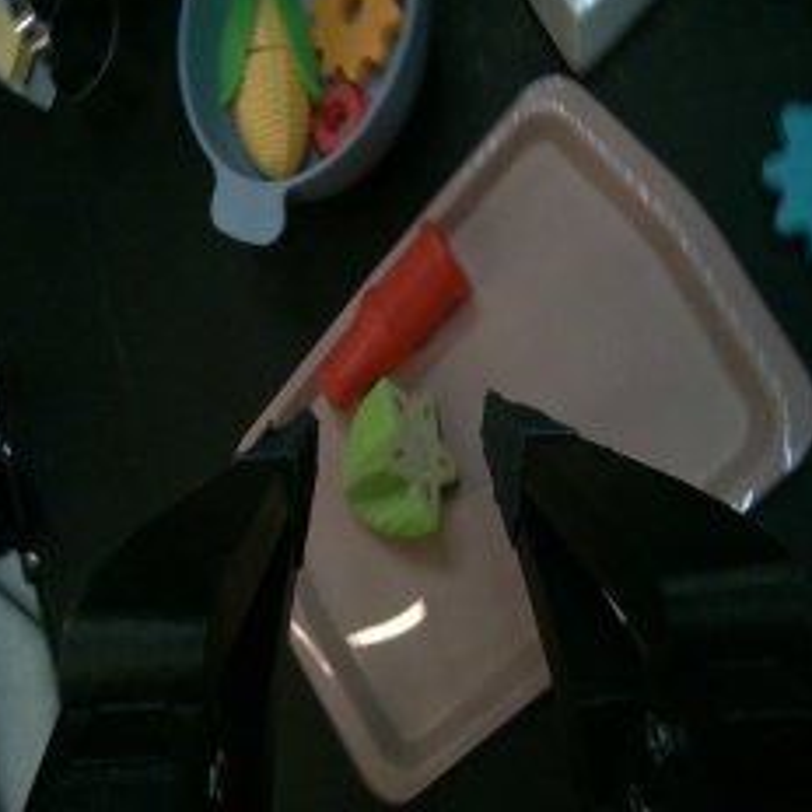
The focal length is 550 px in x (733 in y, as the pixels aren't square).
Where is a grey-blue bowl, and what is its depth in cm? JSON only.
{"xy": [246, 208], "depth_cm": 23.3}
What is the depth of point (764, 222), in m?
0.208
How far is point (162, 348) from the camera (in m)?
0.300
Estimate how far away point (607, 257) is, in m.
0.225
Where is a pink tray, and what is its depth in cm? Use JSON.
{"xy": [607, 299], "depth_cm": 22.4}
